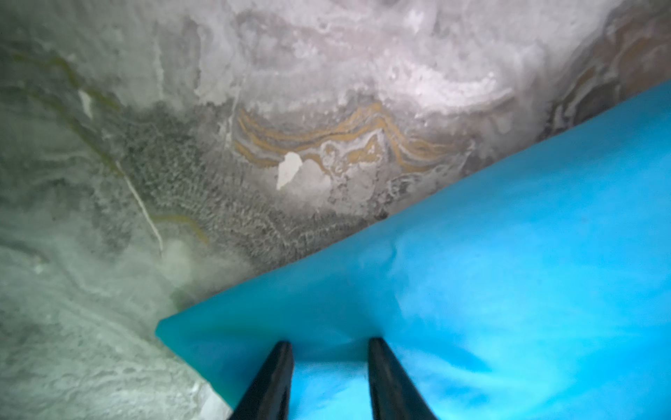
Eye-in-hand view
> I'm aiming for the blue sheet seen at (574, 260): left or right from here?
right
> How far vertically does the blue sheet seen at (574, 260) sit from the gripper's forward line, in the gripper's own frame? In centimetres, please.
up: 3.5 centimetres
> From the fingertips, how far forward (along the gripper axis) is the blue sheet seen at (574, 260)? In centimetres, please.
approx. 0.8 centimetres
